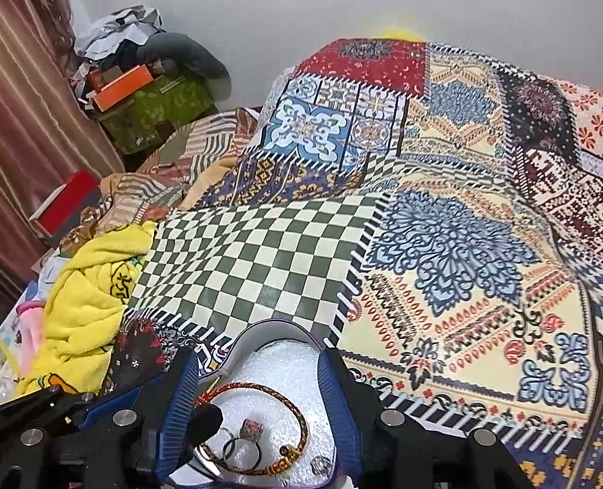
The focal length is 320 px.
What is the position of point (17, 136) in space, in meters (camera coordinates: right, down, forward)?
(-1.439, -0.632, 1.118)

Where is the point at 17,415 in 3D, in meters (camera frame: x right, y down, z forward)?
(-0.142, 0.085, 0.096)

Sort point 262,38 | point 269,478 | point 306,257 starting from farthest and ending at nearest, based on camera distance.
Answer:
point 262,38 → point 306,257 → point 269,478

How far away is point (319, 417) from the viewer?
150 mm

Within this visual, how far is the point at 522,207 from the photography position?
0.898ft

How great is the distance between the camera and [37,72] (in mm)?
1099

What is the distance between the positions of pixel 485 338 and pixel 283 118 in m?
0.429

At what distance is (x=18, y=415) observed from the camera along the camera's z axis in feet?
0.318

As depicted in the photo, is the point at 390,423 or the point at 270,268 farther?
the point at 270,268

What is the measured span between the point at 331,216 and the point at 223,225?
0.365 feet

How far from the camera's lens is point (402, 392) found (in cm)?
16.2

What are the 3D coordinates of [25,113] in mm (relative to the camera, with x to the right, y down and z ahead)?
(-1405, -764, 1122)

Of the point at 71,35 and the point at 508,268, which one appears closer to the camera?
the point at 508,268

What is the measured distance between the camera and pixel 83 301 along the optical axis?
1.254 feet

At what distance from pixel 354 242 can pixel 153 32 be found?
1.597 meters

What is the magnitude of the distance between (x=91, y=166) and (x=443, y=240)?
1.824m

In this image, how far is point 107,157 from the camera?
1518mm

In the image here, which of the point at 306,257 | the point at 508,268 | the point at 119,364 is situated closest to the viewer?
the point at 508,268

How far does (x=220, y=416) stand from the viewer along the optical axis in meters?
0.128

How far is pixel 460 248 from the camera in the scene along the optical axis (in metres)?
0.201

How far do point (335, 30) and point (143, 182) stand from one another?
3.298 feet

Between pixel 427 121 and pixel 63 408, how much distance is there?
1.773ft

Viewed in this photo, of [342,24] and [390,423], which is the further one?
[342,24]
